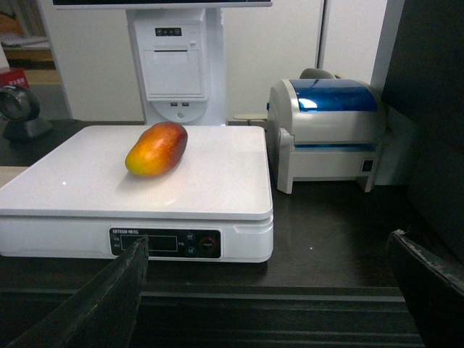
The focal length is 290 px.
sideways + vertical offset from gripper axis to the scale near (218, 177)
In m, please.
0.038 m left and 0.128 m down
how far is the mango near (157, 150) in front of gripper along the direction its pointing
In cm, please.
26.7 cm
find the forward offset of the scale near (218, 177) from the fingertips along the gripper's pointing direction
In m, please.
0.272 m
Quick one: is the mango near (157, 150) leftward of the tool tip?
yes
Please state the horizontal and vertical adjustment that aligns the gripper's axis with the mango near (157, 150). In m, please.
0.115 m left and 0.085 m down
